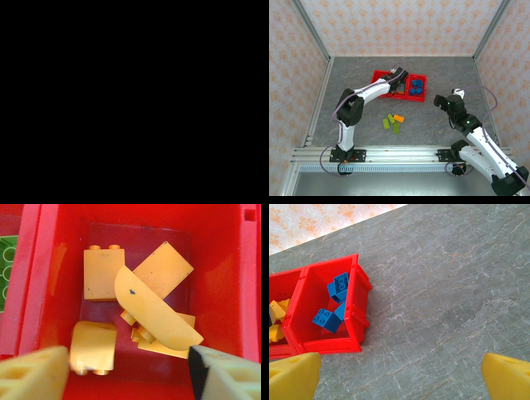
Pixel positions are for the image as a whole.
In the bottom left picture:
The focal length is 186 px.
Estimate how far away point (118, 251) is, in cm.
14.3
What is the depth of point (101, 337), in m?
0.135
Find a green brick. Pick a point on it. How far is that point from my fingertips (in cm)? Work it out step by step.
Where the fingertips would meet: pixel (126, 355), depth ~ 9.4 cm
Green brick: pixel (2, 273), depth ~ 15.6 cm
Ahead = object depth - fingertip depth = 15.6 - 9.4 = 6.2 cm
Right of the fingertips ~ -10.5 cm
Down from the fingertips ~ -4.6 cm
Distance = sqrt(ahead**2 + right**2 + down**2) = sqrt(6.2**2 + (-10.5)**2 + (-4.6)**2) = 13.0 cm
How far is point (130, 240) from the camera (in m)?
0.176
